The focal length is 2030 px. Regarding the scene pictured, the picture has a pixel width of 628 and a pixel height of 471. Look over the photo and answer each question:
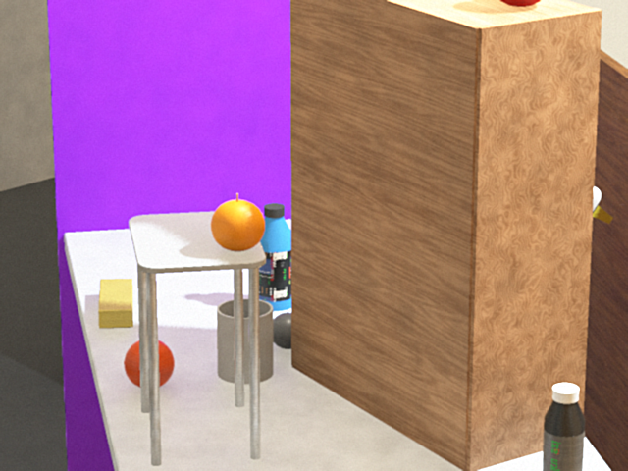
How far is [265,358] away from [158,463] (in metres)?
0.294

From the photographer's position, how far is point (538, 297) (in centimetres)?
242.3

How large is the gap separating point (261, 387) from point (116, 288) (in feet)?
1.219

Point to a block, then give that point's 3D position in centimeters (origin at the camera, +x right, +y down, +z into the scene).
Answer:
(116, 303), at (-28.3, 9.7, 290.5)

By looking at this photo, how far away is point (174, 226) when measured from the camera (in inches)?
98.67

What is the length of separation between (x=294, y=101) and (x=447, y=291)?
1.224 feet

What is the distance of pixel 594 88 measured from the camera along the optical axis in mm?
2380

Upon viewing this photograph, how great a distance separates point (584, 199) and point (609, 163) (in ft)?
2.653

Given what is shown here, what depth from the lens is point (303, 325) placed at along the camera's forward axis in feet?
8.882

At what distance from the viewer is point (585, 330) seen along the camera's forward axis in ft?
8.136

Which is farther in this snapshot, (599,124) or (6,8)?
(6,8)

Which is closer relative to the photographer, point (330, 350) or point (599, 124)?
point (330, 350)

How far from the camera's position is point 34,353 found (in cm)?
512.7

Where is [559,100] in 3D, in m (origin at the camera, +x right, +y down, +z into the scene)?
(0.285, -0.156, 2.356)

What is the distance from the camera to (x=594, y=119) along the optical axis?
2.393 metres

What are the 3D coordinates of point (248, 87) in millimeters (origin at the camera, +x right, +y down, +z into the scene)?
(-105, -238, 3271)

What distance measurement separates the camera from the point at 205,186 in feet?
10.862

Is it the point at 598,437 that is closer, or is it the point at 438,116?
the point at 438,116
